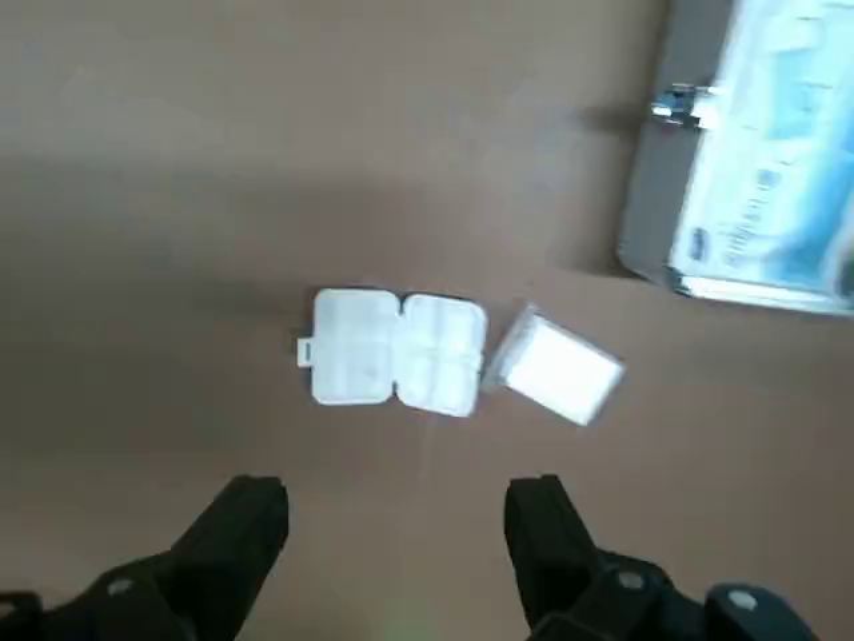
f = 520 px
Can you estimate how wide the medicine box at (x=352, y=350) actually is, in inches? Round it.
~4 in
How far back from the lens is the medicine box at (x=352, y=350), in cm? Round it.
~48 cm
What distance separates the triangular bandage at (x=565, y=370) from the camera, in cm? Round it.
~49 cm
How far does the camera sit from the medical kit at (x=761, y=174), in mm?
~370 mm
